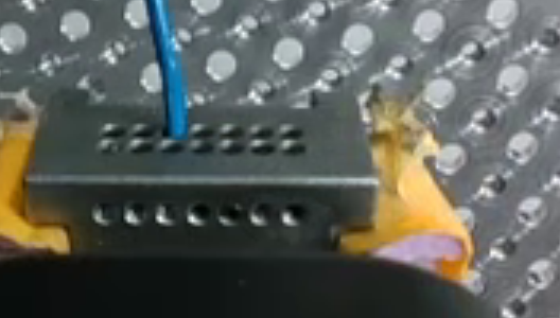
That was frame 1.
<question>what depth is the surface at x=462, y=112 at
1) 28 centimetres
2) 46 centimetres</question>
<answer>1</answer>
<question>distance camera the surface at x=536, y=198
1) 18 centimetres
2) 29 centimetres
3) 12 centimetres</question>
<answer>2</answer>
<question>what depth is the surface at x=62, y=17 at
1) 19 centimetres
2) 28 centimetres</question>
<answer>2</answer>
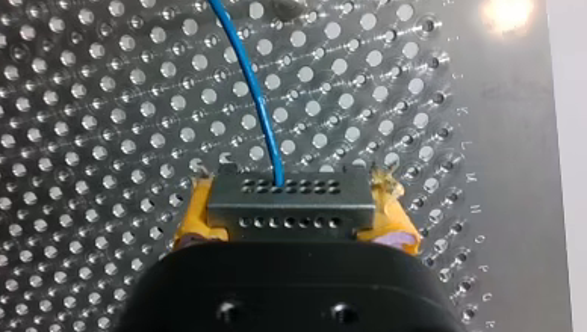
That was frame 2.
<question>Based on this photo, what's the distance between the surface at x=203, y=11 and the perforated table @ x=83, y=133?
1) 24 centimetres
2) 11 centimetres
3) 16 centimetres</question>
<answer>2</answer>
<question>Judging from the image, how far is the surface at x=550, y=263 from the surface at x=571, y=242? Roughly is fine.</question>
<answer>2 centimetres</answer>
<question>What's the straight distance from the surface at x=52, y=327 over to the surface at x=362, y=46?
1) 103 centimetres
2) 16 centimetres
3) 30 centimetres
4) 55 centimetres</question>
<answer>3</answer>
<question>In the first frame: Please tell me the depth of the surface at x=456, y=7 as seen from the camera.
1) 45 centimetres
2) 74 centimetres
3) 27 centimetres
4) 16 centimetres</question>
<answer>3</answer>
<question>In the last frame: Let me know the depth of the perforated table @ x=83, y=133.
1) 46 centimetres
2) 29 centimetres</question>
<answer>2</answer>
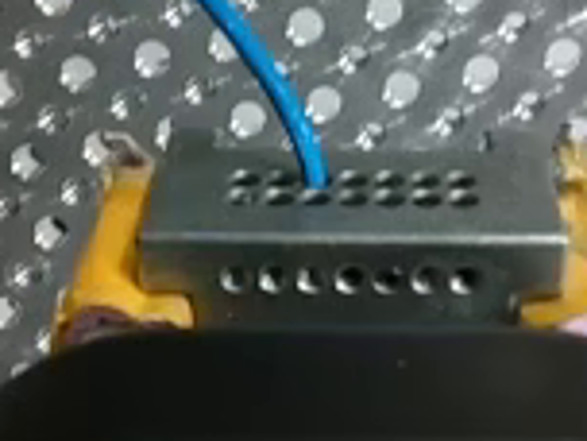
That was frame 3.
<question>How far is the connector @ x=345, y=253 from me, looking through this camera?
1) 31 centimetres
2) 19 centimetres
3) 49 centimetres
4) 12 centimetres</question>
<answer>4</answer>
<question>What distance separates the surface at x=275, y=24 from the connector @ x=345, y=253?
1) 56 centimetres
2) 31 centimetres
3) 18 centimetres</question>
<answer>3</answer>
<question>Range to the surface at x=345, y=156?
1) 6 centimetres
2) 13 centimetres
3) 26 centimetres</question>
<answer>2</answer>
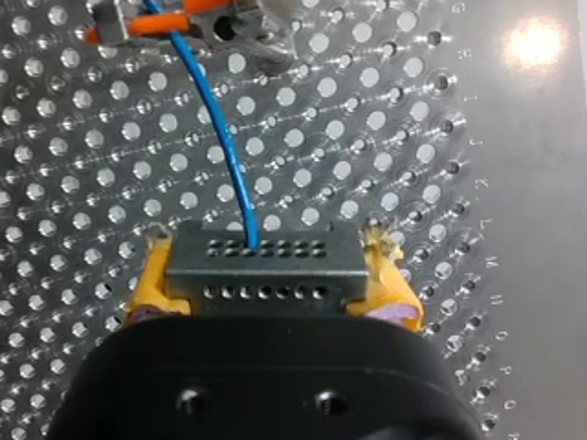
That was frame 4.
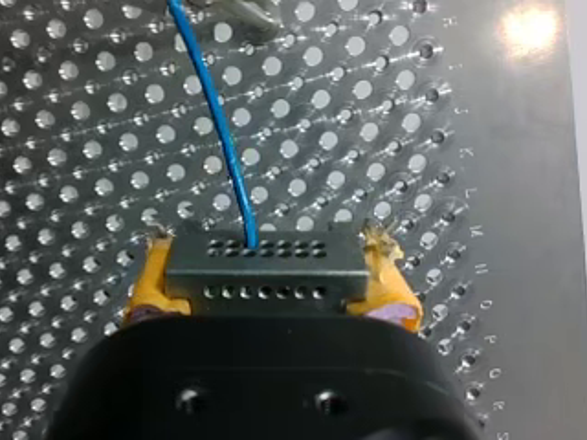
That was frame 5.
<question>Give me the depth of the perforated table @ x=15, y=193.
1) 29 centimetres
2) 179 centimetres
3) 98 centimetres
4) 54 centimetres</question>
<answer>1</answer>
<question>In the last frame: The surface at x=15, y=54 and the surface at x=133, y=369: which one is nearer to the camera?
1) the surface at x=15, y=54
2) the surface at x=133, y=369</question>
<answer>2</answer>
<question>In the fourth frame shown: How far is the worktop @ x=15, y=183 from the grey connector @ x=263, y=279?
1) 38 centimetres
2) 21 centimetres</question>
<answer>2</answer>
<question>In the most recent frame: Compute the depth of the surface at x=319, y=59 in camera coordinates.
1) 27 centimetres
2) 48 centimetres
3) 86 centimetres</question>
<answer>1</answer>
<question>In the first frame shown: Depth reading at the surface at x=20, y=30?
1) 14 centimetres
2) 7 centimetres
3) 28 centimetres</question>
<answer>3</answer>
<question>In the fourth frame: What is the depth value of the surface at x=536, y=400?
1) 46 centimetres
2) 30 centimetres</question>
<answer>2</answer>
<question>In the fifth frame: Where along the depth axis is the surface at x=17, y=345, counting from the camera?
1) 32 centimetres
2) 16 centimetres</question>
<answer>1</answer>
